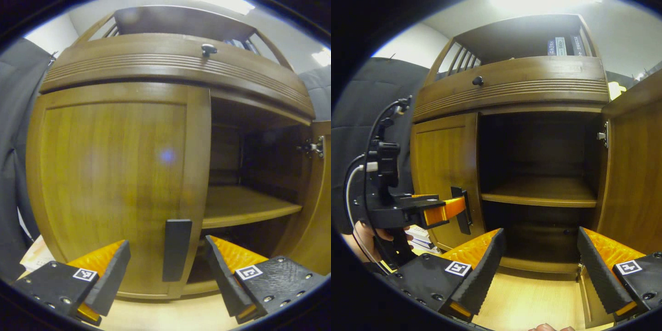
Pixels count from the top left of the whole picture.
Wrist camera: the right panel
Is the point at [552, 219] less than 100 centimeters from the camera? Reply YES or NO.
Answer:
YES.
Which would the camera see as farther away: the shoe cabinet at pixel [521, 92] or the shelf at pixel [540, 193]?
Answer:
The shelf.
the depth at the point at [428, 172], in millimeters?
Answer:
404 millimeters.
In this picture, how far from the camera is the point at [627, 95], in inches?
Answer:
4.5 inches.
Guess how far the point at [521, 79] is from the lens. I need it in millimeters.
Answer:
262 millimeters.
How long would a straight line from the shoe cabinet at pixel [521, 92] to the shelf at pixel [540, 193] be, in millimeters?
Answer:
266 millimeters.
